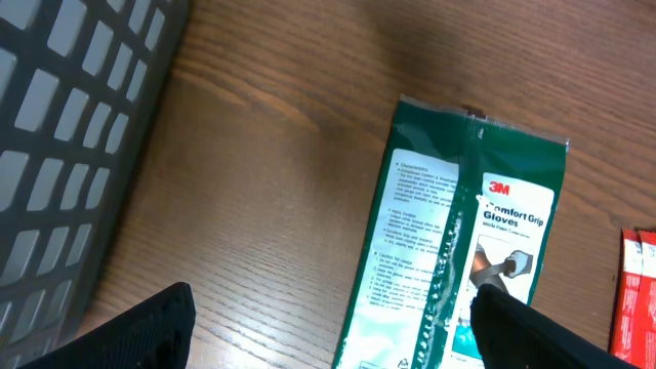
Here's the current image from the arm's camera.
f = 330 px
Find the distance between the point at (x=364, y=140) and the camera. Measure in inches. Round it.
10 inches
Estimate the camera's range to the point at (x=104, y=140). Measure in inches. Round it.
8 inches
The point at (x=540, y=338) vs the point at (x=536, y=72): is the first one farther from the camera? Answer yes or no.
no
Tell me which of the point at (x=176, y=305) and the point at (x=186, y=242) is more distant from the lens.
the point at (x=186, y=242)
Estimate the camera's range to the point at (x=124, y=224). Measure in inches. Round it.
10 inches
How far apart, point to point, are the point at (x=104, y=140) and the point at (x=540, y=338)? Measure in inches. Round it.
9 inches
